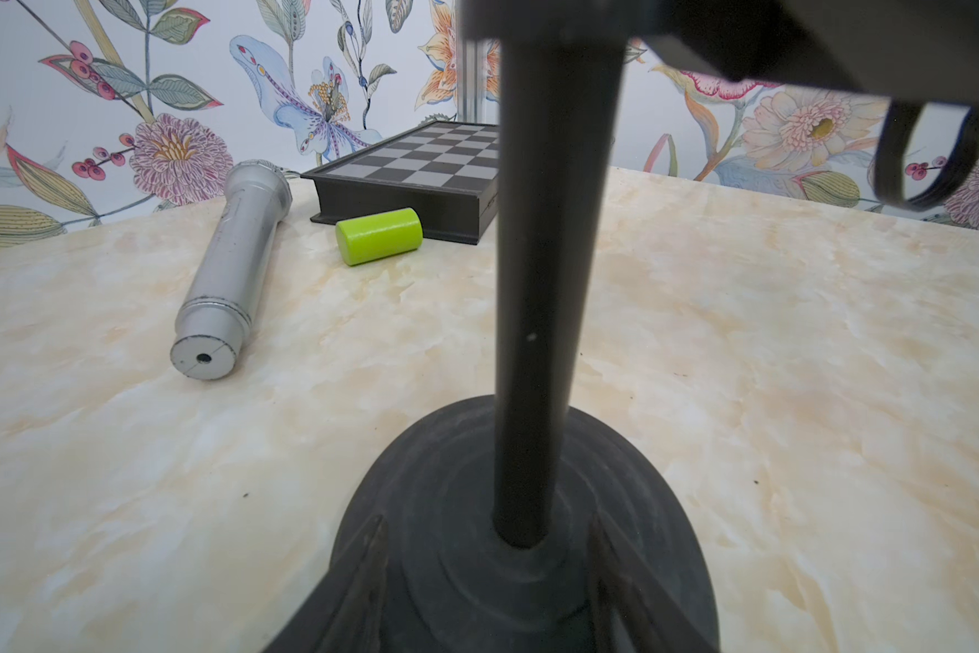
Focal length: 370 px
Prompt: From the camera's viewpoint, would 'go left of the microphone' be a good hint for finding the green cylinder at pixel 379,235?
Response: no

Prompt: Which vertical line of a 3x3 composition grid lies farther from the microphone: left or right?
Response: right

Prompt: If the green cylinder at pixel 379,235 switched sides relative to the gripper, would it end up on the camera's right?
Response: yes

